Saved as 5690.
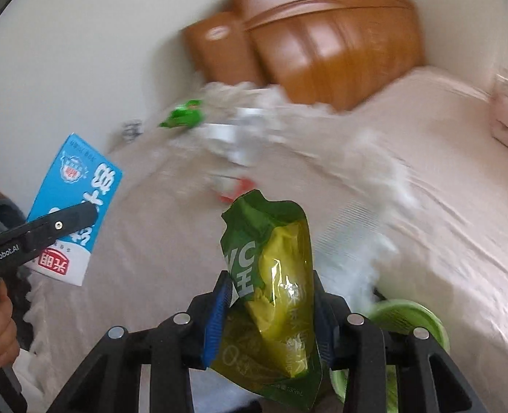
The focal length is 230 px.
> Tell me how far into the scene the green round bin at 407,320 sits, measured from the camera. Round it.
42 cm
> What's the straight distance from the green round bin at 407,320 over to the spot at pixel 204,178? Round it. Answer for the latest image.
57 cm
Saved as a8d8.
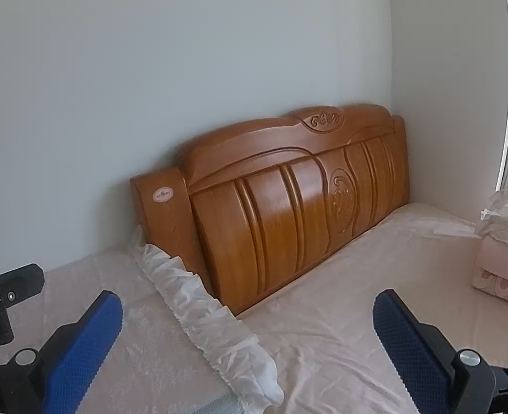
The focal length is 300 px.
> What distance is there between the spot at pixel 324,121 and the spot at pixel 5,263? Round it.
121 cm
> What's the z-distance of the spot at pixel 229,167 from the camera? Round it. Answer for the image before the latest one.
32 cm
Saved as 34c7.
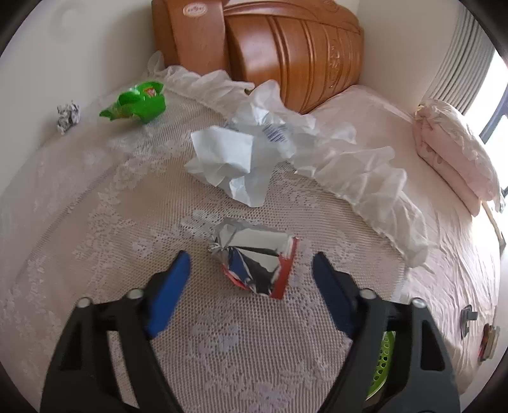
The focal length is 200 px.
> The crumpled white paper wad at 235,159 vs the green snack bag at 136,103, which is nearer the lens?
the crumpled white paper wad
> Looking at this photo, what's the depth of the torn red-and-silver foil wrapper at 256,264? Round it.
11 cm
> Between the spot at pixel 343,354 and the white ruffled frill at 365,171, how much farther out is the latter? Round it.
7 cm
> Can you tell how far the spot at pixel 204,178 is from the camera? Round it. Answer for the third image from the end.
32 cm
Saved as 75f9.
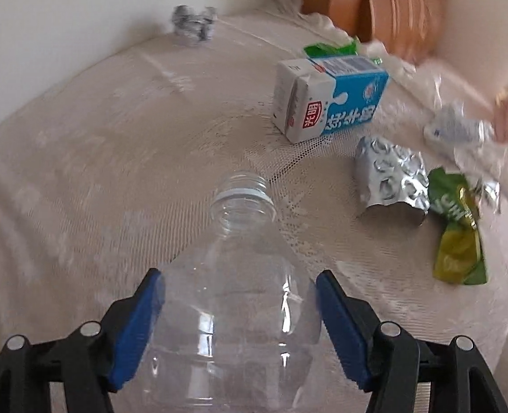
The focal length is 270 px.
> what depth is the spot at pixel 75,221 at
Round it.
18 cm
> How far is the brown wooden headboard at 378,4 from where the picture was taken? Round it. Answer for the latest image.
45 cm
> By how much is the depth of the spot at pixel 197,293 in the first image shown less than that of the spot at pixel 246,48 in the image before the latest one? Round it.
13 cm
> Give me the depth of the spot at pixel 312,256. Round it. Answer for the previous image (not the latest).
14 cm
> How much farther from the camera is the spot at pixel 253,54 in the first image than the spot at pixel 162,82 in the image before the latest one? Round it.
23 cm
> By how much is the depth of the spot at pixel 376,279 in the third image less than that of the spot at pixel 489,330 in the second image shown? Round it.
62 cm
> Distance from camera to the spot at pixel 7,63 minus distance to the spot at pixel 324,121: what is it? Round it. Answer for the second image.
-64 cm
